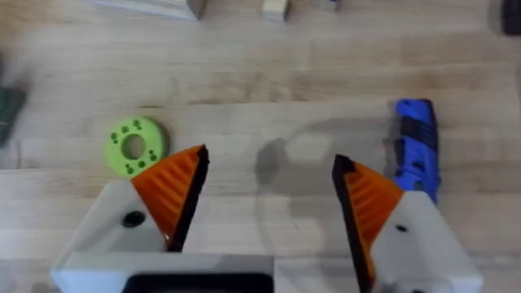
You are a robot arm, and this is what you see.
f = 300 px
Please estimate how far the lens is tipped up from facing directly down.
7 deg
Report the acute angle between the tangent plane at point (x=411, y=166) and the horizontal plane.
19 deg
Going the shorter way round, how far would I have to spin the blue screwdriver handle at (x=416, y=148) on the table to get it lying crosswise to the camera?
86 deg
